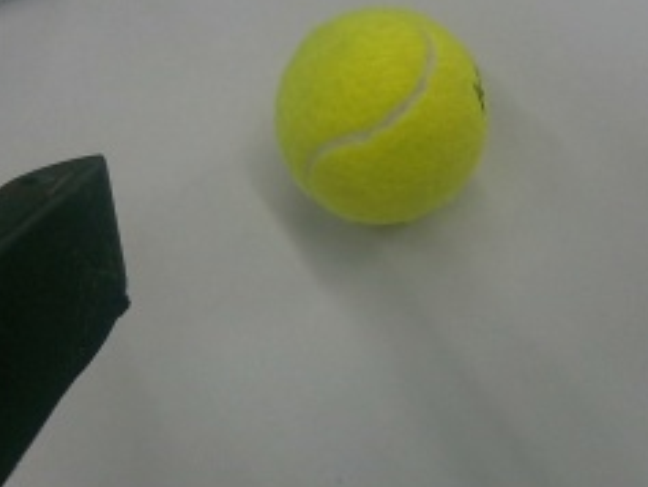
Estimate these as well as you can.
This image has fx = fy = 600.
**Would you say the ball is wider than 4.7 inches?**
no

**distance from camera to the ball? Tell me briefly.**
The distance between the lens and the ball is 6.3 inches.

